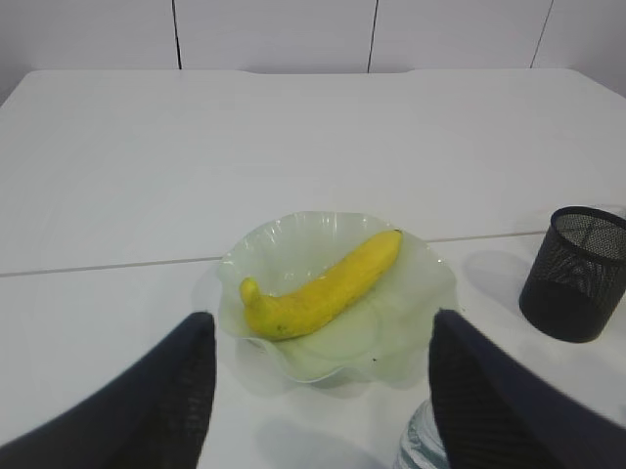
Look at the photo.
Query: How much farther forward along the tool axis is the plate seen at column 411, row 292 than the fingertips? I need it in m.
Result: 0.315 meters.
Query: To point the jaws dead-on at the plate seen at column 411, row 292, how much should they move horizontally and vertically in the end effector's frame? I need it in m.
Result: 0.091 meters to the right, then 0.161 meters down.
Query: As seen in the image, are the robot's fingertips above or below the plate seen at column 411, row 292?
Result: Below.
